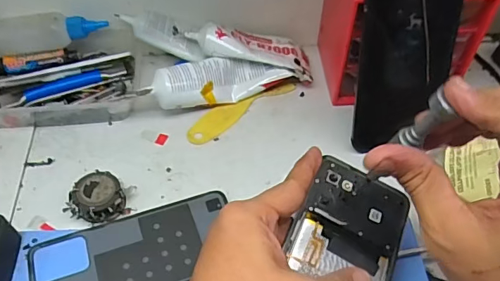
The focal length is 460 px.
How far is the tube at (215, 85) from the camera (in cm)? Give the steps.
Edge pixels: (147, 88), (294, 72)
True size ~ 14.5 cm
Apparent size = sqrt((294 - 147)**2 + (88 - 72)**2) = 148 px
Depth = focal length * true size / apparent size = 460 * 14.5 / 148 = 45.1 cm
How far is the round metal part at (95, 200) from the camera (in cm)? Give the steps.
Edge pixels: (62, 210), (127, 210)
True size ~ 5.4 cm
Apparent size = 127 - 62 = 65 px
Depth = focal length * true size / apparent size = 460 * 5.4 / 65 = 38.2 cm
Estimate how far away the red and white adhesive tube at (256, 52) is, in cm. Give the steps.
Edge pixels: (184, 33), (310, 67)
True size ~ 13.4 cm
Apparent size = sqrt((310 - 184)**2 + (67 - 33)**2) = 131 px
Depth = focal length * true size / apparent size = 460 * 13.4 / 131 = 47.1 cm
